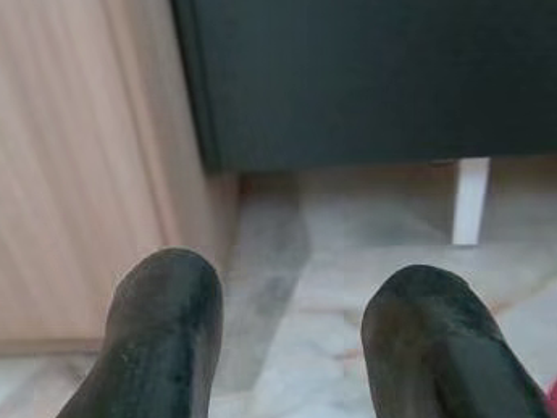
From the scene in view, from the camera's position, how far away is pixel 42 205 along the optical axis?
27.63 inches

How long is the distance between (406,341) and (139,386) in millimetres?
37

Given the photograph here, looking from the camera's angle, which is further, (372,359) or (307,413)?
(307,413)

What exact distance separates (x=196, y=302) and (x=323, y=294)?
0.909m

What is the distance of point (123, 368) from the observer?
0.220 ft

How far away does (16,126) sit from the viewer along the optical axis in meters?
0.645

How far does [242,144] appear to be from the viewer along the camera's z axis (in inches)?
33.47

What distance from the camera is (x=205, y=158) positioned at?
0.862m

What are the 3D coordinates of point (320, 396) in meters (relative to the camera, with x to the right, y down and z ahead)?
(0.053, 0.244, 0.834)

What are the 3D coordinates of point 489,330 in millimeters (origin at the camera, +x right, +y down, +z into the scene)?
(27, 15, 83)

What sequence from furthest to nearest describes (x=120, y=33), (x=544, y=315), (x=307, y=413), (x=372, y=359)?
(x=544, y=315)
(x=307, y=413)
(x=120, y=33)
(x=372, y=359)

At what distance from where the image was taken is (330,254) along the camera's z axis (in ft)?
3.504

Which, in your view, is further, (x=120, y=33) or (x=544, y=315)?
(x=544, y=315)

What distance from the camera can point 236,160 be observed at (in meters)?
0.864

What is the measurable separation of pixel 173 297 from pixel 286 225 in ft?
3.452

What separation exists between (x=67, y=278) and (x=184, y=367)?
0.739 meters

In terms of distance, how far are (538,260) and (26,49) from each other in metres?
0.782

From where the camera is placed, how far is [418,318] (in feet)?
0.282

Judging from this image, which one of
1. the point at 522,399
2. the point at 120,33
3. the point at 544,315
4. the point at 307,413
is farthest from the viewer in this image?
the point at 544,315

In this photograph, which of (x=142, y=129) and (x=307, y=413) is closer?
(x=142, y=129)

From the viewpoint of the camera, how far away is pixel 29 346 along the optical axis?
85.2 centimetres

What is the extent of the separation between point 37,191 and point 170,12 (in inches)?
9.69

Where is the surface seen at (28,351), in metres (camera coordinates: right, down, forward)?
(-0.349, 0.197, 0.876)
